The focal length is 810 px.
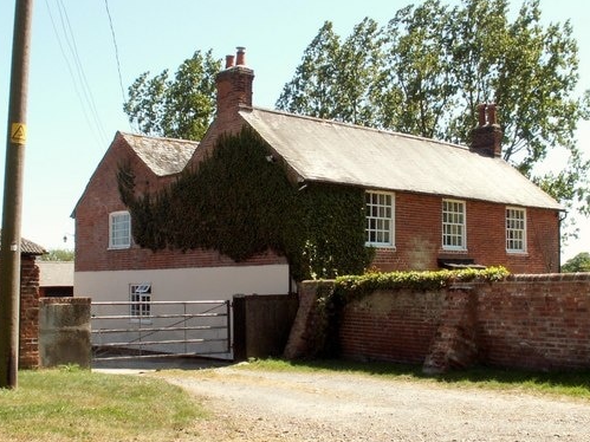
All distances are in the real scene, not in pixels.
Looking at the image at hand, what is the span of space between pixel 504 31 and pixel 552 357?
3513 centimetres

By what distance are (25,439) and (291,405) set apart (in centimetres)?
451

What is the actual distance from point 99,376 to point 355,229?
10.2 metres

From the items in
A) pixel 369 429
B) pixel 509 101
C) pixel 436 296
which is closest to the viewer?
pixel 369 429

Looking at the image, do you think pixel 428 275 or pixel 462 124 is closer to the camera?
pixel 428 275

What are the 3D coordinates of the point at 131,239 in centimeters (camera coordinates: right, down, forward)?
(-568, 64, 2822)

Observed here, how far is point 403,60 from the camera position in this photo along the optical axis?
2015 inches

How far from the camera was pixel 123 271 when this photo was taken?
93.0 feet

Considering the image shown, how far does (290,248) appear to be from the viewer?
22.2 meters

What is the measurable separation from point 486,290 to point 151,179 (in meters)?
14.2

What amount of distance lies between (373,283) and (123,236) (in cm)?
1252

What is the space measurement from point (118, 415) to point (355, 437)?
3.09m

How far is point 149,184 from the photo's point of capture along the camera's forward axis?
90.6ft

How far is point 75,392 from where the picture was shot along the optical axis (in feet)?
40.1

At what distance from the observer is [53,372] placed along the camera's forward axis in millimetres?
15351

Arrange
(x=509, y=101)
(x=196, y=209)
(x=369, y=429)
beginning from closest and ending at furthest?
(x=369, y=429)
(x=196, y=209)
(x=509, y=101)

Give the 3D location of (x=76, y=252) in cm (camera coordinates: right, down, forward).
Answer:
(-835, 120, 3102)

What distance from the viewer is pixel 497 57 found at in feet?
154

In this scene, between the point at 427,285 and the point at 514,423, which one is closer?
the point at 514,423

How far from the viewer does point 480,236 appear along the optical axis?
27.3m

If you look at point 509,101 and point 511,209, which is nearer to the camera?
point 511,209

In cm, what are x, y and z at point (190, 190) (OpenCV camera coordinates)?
(-332, -96, 2580)

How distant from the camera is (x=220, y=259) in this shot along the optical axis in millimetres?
24567
